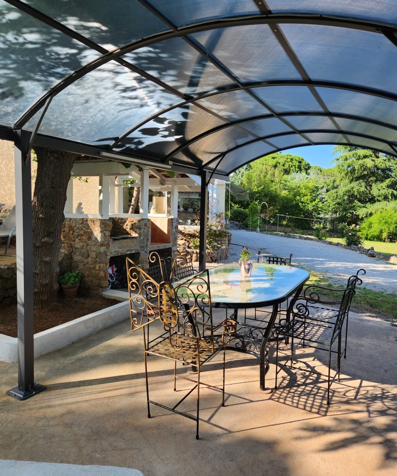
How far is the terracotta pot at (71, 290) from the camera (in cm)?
609.4
